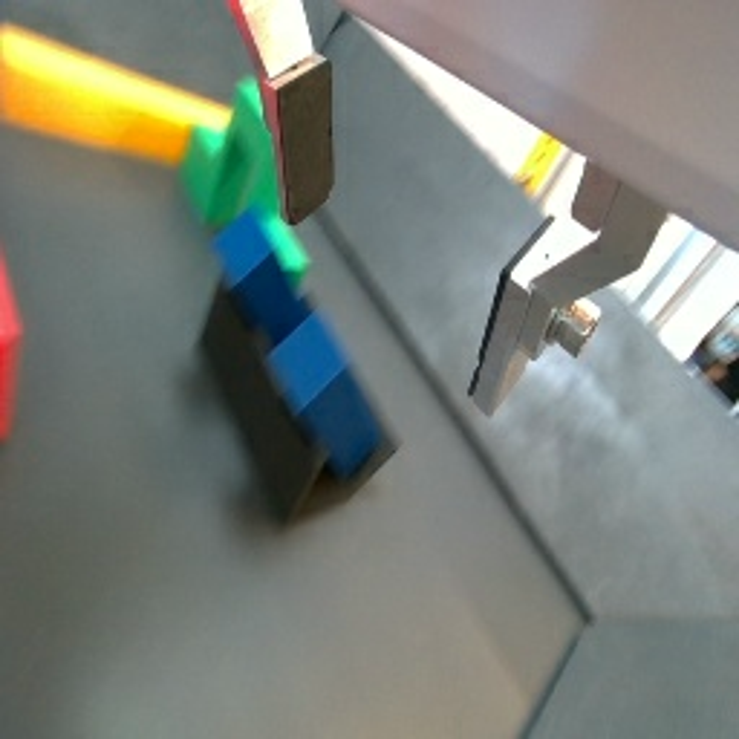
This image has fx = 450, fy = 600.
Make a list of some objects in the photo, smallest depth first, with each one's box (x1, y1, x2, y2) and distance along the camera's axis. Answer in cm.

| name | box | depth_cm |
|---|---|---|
| blue block | [268, 315, 381, 479] | 22.1 |
| blue block | [214, 211, 309, 344] | 24.7 |
| black block | [202, 286, 395, 520] | 25.2 |
| yellow block | [0, 26, 231, 165] | 34.2 |
| green block | [231, 78, 280, 214] | 35.6 |
| green block | [263, 214, 312, 289] | 36.2 |
| green block | [179, 127, 225, 222] | 40.4 |
| yellow block | [514, 133, 563, 196] | 56.0 |

